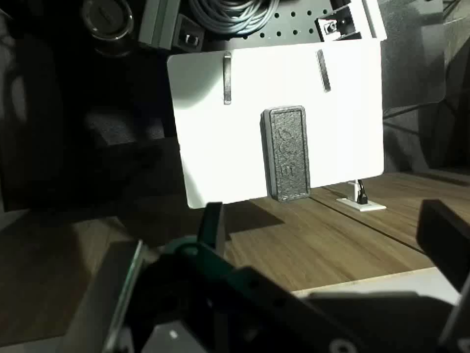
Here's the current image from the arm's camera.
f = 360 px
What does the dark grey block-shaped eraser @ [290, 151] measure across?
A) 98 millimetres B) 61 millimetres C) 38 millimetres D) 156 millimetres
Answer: B
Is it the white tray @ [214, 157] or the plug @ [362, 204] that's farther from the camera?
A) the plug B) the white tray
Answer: A
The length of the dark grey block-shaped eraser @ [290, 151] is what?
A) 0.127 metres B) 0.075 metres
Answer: A
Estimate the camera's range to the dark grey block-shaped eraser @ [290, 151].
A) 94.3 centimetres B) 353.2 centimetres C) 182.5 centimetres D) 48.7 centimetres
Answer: D
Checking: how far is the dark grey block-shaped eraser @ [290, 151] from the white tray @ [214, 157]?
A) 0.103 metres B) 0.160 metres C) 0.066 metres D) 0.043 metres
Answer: A
